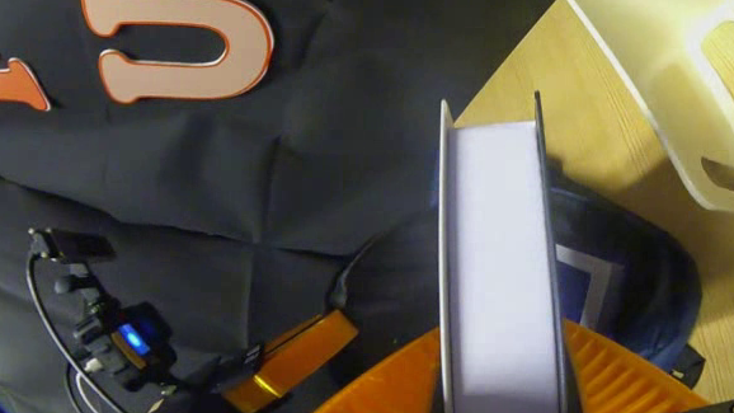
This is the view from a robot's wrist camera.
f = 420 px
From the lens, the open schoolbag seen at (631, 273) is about 30.9 centimetres away.
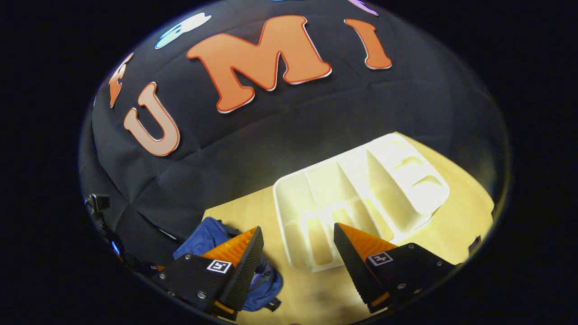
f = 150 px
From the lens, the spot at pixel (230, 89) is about 32.0 centimetres away.
